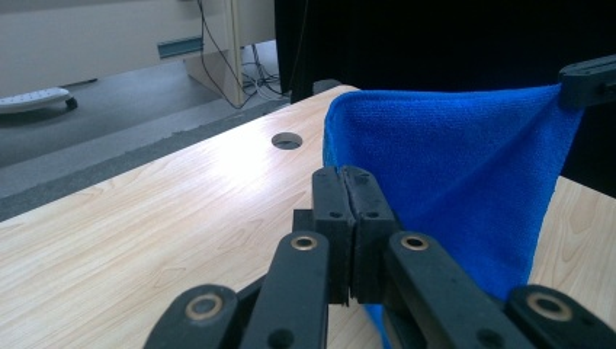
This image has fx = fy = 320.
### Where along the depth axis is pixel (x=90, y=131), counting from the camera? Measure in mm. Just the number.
1503

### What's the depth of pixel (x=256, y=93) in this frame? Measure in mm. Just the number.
1912

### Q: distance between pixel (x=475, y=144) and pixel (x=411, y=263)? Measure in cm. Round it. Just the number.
16

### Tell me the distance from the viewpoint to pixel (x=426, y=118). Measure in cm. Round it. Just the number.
19

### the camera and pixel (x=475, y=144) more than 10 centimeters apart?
yes

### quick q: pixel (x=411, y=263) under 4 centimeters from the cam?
no

